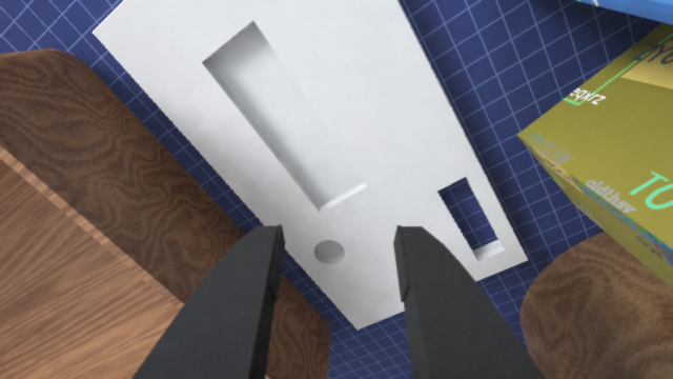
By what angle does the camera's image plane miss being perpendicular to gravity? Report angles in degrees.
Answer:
about 28 deg
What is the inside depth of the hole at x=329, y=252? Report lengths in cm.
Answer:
about 0.6 cm
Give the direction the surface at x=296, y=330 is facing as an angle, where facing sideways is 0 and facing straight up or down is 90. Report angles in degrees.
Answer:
about 0 deg
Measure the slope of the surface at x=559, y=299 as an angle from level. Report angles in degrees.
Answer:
about 80 deg
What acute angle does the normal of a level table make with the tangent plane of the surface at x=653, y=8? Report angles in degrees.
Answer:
about 0 deg
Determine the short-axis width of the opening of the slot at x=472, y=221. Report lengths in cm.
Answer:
about 1.3 cm
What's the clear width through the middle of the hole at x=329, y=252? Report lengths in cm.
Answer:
about 1.5 cm
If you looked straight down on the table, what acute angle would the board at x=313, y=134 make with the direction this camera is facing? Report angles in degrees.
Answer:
about 38 deg
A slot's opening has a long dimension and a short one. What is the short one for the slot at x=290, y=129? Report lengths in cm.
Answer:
about 2.6 cm
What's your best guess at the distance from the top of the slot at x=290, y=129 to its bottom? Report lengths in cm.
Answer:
about 0.6 cm
